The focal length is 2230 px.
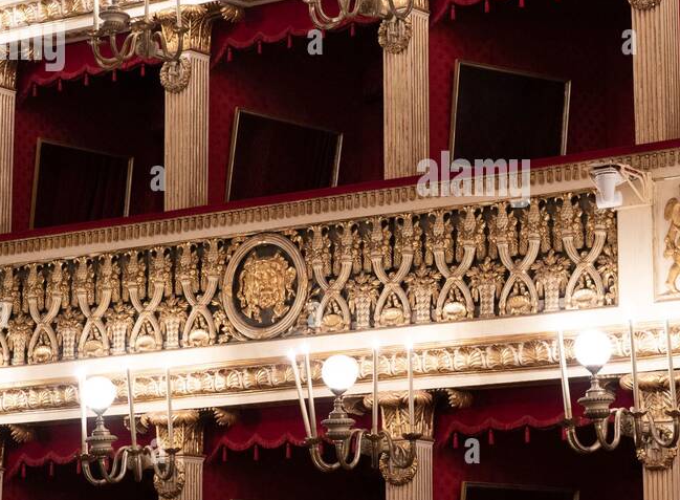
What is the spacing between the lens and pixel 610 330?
13.8 meters

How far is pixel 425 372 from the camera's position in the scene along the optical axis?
14.6m

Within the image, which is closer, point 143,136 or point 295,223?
point 295,223

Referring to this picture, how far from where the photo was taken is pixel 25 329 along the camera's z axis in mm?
16722

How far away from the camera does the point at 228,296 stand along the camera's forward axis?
15.6 metres

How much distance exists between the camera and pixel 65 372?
53.7 feet

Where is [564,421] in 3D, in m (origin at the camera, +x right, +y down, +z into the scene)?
(1.30, 1.00, 12.89)

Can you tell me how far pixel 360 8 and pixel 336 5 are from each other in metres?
2.03

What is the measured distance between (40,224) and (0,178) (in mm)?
562

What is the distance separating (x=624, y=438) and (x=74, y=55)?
538 cm

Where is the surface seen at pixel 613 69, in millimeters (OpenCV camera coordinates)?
(2012, -1328, 16350)

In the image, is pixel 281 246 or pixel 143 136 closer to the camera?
pixel 281 246

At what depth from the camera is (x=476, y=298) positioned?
14477mm

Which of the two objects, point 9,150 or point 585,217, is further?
point 9,150

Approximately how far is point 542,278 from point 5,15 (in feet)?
18.2

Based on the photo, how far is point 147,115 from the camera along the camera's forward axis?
18918 millimetres

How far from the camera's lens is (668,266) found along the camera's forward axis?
44.9ft

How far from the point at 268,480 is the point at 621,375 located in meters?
3.46

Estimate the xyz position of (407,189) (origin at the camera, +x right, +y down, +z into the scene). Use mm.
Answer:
(445, -404, 14833)

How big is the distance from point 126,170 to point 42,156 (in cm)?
99

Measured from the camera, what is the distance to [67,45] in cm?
1760
